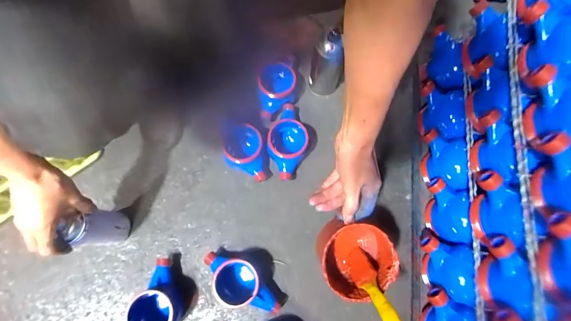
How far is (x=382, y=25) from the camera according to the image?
29.8 centimetres

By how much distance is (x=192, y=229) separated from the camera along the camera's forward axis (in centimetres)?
63.6

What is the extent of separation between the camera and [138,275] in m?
0.612

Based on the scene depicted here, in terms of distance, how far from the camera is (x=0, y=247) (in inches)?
24.30

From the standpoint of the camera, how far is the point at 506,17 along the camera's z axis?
0.437 m

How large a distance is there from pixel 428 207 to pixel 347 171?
0.611 ft

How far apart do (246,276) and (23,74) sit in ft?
1.450

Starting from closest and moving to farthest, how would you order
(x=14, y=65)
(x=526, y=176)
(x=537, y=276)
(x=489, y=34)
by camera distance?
(x=14, y=65), (x=537, y=276), (x=526, y=176), (x=489, y=34)

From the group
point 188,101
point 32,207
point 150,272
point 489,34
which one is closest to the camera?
point 32,207

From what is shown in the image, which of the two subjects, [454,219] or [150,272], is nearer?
[454,219]

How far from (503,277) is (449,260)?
6.9 centimetres

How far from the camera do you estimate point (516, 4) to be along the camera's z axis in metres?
0.430

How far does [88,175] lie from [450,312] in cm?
69.4

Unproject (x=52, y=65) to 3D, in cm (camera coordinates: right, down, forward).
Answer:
(-19.4, -7.9, 26.3)

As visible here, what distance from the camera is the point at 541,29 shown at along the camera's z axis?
0.371 metres

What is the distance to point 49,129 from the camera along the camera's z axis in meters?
0.276

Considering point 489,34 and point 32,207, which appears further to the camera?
point 489,34

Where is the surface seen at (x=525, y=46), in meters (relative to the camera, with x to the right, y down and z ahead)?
(0.309, -0.146, 0.408)

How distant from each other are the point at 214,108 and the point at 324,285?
441mm

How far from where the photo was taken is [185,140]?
2.275 ft

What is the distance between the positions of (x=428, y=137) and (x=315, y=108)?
0.286 meters

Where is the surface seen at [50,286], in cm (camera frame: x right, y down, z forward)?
(-44.5, 23.9, 60.1)
